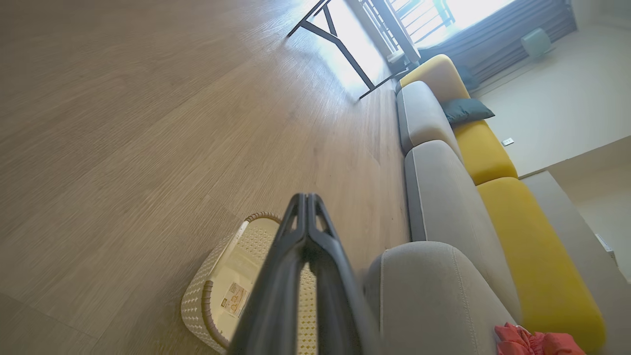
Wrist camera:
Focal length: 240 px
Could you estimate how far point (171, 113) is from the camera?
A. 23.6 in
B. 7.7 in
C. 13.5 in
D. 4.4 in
A.
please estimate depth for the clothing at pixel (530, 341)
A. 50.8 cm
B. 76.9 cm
A.
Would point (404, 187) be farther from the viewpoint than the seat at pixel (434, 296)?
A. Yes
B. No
A.
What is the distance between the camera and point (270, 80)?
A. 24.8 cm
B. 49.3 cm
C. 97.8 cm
C.
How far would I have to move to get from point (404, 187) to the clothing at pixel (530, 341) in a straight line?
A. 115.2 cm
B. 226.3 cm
A.
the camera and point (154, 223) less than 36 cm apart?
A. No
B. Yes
A.
